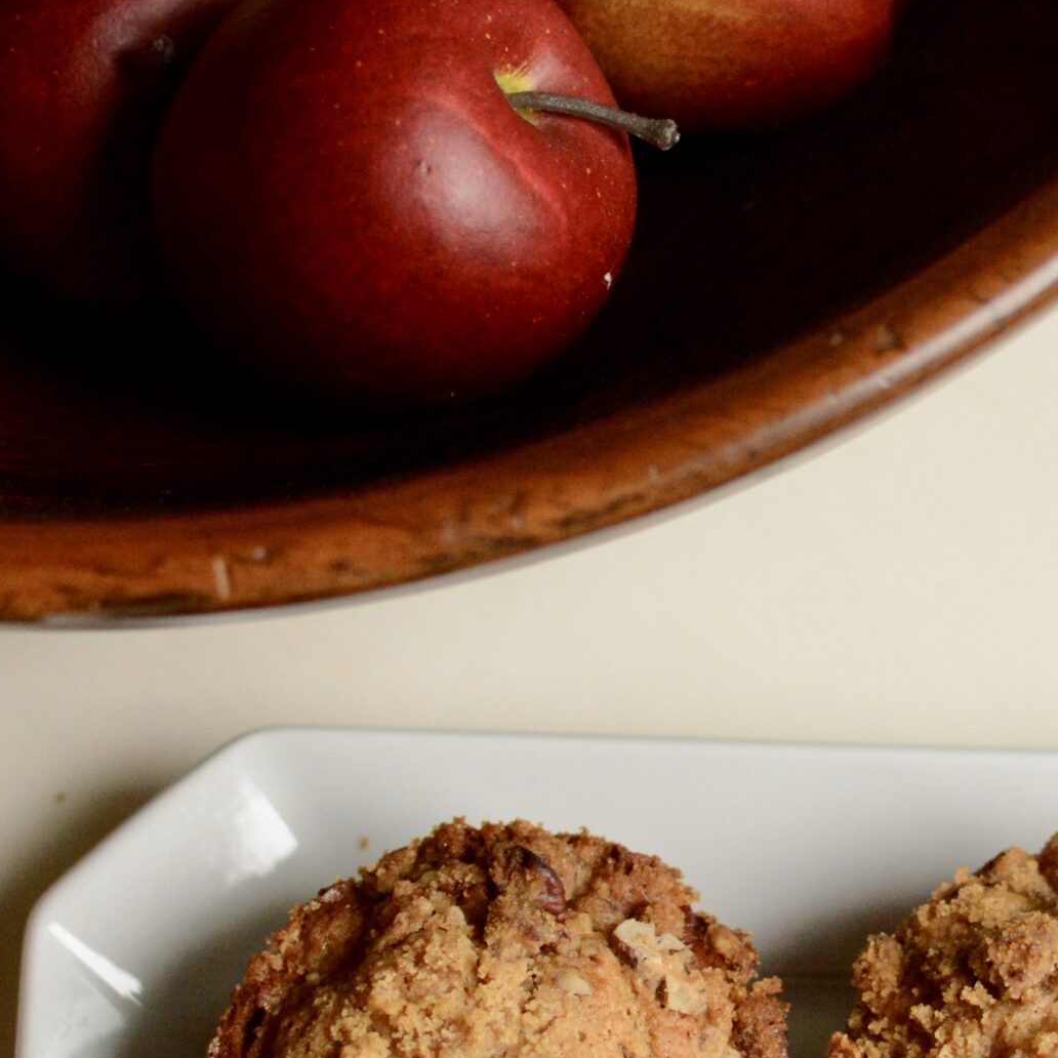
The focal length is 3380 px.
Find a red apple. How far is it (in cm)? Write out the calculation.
Location: (394, 175)
Edges: (246, 2), (545, 359)
Size in pixels = sqrt((545 - 246)**2 + (359 - 2)**2) = 466 px
Physical size ~ 5.9 cm
Depth = focal length * physical size / size in pixels = 3380 * 5.9 / 466 = 42.8 cm
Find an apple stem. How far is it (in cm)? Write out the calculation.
Location: (603, 115)
Edges: (509, 96), (677, 135)
Size in pixels = sqrt((677 - 509)**2 + (135 - 96)**2) = 172 px
Physical size ~ 2.2 cm
Depth = focal length * physical size / size in pixels = 3380 * 2.2 / 172 = 43.2 cm
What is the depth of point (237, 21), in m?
0.434
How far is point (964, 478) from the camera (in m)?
0.544
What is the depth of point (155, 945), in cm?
50.2
